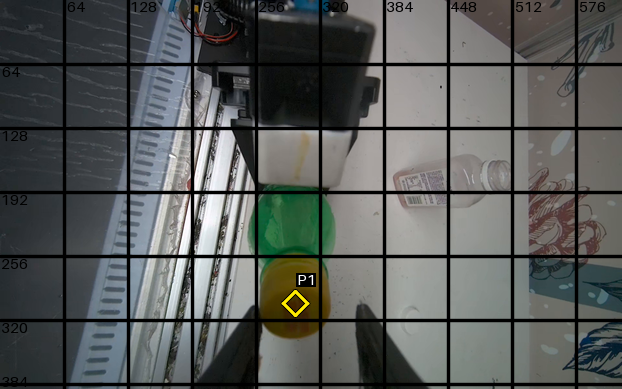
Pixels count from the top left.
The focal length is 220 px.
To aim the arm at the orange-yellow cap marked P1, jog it six millimetres to the left and twelve millimetres up.
